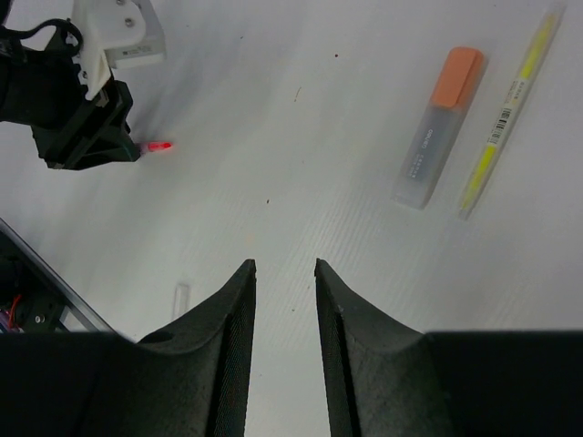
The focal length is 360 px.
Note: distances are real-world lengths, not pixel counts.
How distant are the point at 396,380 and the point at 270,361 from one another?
27.6 cm

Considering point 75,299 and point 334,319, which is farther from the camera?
point 75,299

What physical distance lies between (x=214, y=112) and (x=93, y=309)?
261 mm

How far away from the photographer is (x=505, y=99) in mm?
243

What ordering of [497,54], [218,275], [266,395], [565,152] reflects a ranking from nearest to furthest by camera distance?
[565,152] → [497,54] → [266,395] → [218,275]

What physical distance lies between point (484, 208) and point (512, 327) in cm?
8.0

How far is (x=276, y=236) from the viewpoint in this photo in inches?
12.21

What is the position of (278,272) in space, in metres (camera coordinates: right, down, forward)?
(-0.010, 0.046, 0.306)

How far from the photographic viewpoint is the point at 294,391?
291 millimetres

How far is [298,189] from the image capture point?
30.5cm

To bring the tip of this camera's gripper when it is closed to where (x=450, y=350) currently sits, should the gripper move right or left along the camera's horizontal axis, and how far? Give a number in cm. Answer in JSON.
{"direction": "right", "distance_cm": 1.7}

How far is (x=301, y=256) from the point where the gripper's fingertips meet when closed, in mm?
150

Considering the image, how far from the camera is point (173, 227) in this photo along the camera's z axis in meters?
0.361

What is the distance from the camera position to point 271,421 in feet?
0.977

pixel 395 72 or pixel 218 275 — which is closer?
pixel 395 72

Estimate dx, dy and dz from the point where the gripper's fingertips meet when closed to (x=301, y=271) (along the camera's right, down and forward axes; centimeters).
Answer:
(1.2, 2.3, 14.8)

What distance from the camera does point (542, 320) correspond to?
22.5cm

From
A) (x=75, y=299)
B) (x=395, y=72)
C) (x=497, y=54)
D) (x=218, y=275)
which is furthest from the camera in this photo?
(x=75, y=299)

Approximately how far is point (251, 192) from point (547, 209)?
0.734ft

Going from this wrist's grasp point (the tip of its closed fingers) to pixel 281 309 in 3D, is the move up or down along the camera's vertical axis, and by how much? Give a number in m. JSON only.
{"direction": "down", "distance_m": 0.055}

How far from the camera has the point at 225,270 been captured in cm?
32.9

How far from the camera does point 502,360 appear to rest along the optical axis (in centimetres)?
3.3

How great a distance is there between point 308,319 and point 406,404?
254 millimetres

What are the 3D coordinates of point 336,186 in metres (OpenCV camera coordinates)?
(0.038, -0.027, 0.290)

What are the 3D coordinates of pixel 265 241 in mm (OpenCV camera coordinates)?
(-21, 19, 314)

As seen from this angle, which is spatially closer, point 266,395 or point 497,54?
point 497,54

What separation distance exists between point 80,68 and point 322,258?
236 millimetres
